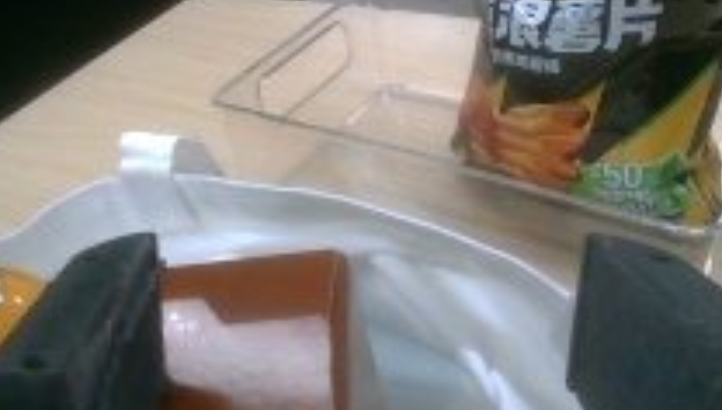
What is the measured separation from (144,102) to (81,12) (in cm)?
101.3

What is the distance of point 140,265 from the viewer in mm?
88

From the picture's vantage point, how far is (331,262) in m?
0.102

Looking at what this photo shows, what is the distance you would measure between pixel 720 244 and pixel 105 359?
261mm

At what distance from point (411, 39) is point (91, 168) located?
236 millimetres

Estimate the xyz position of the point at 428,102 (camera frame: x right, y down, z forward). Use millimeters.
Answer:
(43, -67, 507)

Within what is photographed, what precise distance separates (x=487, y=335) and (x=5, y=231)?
1.166 feet

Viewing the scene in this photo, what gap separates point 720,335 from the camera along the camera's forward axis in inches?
2.98

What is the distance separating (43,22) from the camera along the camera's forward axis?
55.56 inches

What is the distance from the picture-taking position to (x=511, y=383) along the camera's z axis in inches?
9.13

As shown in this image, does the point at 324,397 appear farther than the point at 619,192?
No

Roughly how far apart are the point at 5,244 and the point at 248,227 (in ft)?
0.325

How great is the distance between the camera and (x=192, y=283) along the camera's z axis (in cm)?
11.1

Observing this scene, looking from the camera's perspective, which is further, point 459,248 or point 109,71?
point 109,71

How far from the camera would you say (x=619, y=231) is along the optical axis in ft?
0.959

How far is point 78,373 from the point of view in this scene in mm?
67

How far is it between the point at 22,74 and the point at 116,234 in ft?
4.121

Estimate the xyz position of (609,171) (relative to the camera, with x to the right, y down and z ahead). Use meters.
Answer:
(0.107, -0.014, 0.340)

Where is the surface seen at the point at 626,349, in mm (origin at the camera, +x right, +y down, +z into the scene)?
(31, 17, 90)

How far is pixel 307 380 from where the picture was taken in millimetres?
104

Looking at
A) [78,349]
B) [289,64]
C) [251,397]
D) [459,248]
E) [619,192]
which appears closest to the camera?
[78,349]

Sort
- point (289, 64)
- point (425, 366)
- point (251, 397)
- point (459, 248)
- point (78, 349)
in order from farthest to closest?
1. point (289, 64)
2. point (425, 366)
3. point (459, 248)
4. point (251, 397)
5. point (78, 349)
